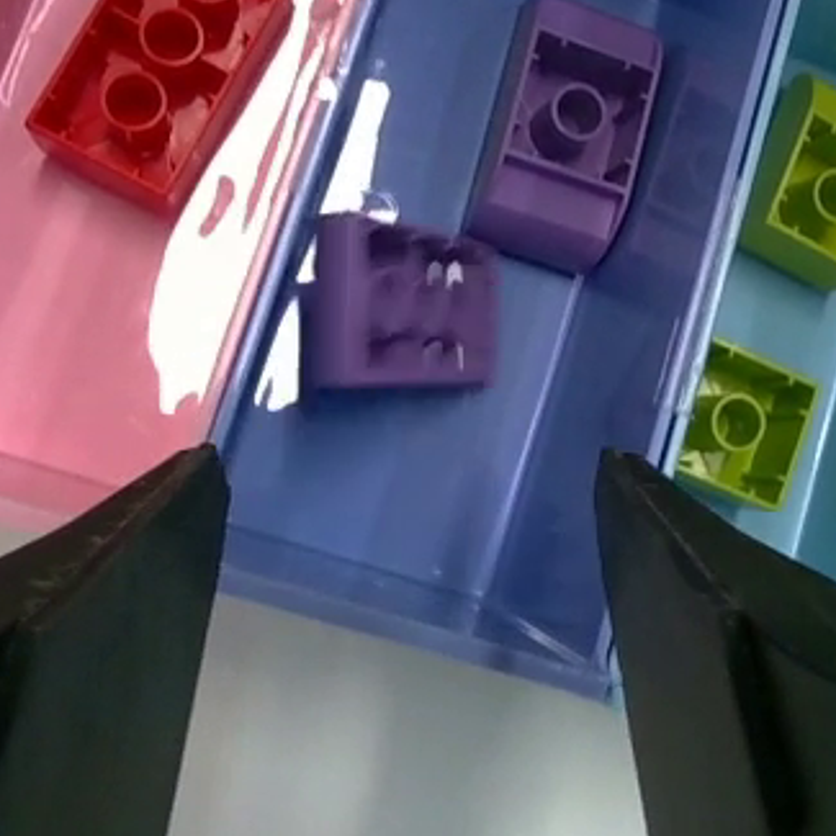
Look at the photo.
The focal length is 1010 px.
<question>If the camera panned right, would the purple lego at column 582, row 70's distance from the centre of the view grow?</question>
<answer>no</answer>
<question>Should the operator aim the camera further left or right to frame the purple lego at column 582, row 70 in the middle?</question>
<answer>right</answer>
